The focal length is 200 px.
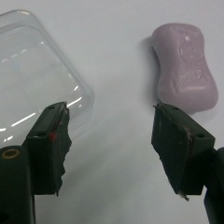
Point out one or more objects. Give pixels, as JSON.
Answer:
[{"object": "clear plastic lid", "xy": [13, 79]}]

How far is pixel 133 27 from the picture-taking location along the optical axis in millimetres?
231

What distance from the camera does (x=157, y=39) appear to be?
0.198 metres

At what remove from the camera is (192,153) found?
76 millimetres

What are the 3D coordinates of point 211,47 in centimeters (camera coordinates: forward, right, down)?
(23.5, 11.0, -7.2)

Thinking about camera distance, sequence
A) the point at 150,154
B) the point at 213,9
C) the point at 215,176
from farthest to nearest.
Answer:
the point at 213,9 → the point at 150,154 → the point at 215,176

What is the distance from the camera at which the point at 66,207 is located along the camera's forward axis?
5.68 inches

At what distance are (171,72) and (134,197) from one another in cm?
10.5

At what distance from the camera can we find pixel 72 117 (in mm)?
174

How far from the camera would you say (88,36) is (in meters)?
0.216

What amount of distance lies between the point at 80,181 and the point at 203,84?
125mm

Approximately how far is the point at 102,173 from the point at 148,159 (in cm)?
4.0

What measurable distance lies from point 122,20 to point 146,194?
7.32 inches

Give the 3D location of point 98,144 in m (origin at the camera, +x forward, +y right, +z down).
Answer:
(0.168, -0.012, 0.027)

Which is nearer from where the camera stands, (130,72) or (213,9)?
(130,72)

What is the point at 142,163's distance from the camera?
167 millimetres

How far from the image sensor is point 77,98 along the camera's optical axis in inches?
7.18

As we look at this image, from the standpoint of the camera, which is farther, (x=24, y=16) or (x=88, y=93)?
(x=24, y=16)
